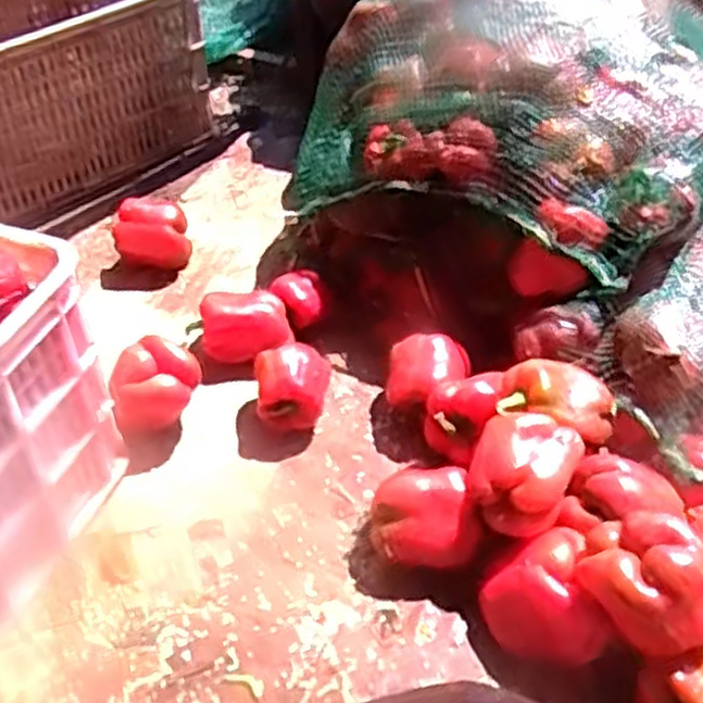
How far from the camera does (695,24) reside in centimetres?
103.2

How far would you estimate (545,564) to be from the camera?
0.78 meters

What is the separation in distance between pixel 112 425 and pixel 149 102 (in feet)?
2.44

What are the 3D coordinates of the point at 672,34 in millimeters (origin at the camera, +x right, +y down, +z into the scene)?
(382, -381, 1020)

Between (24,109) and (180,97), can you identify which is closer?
(24,109)

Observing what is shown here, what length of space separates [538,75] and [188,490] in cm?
60.8

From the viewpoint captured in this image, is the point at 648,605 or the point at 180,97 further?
the point at 180,97

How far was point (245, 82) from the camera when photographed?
1.68 meters

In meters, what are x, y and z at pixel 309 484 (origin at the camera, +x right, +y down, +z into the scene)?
(-0.048, 0.146, 0.936)

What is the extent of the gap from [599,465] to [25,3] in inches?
43.04

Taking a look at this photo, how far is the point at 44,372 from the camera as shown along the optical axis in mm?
761

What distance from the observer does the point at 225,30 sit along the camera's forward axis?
1748mm

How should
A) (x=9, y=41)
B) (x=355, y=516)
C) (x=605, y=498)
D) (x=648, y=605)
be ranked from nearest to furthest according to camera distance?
(x=648, y=605)
(x=605, y=498)
(x=355, y=516)
(x=9, y=41)

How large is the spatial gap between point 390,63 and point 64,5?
613 millimetres

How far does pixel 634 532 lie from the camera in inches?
28.75

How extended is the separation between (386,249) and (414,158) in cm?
14.9

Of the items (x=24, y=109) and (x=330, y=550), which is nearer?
(x=330, y=550)

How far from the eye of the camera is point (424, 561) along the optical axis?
2.703 ft

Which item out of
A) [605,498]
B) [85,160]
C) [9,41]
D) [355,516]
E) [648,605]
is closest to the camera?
[648,605]

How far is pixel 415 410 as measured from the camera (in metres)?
0.97

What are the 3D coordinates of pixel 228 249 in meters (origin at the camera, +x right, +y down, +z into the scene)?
(-0.189, -0.157, 1.266)

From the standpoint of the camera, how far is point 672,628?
27.99 inches

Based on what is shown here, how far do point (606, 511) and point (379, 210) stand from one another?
0.46m
